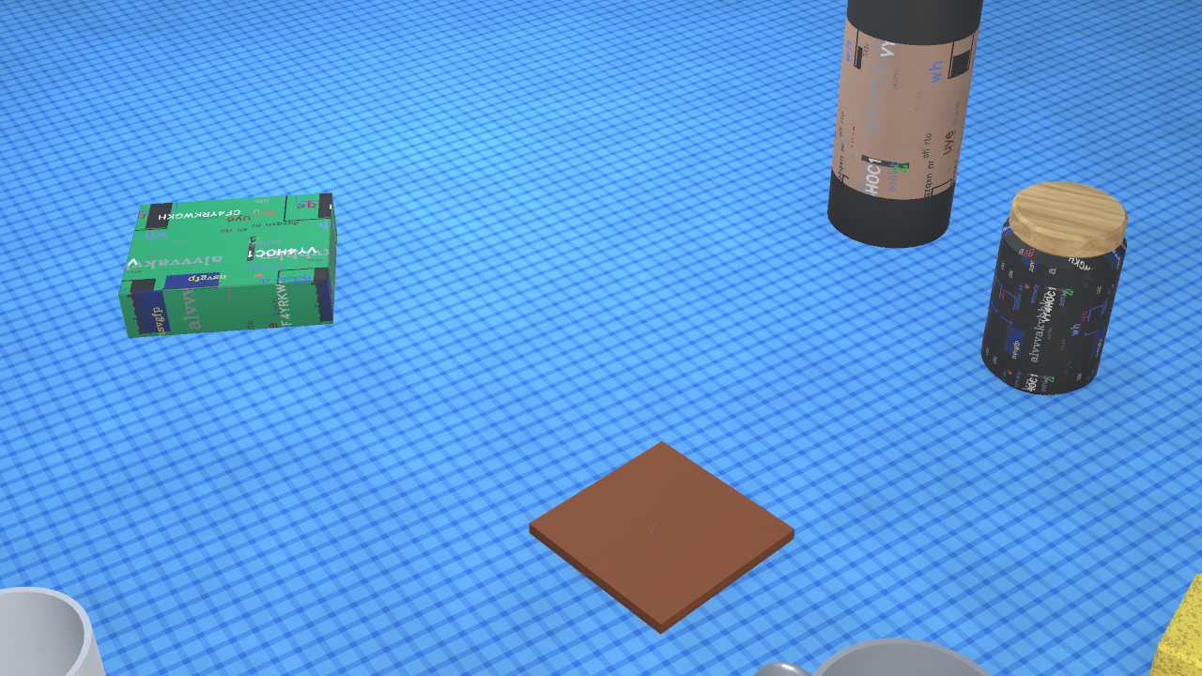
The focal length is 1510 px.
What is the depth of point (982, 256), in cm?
105.6
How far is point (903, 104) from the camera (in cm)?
100.0
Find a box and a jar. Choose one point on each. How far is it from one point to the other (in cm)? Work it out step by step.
Box: at (230, 266), depth ≈ 98.6 cm
Jar: at (1054, 287), depth ≈ 87.8 cm
Difference in the image plane ≈ 50.5 cm
Depth difference = 98.6 - 87.8 = 10.8 cm
Distance = √(difference in the image plane² + depth difference²) = √(50.5² + 10.8²) = 51.6 cm
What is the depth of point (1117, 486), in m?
0.861
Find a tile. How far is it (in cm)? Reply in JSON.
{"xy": [661, 535], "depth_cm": 82.0}
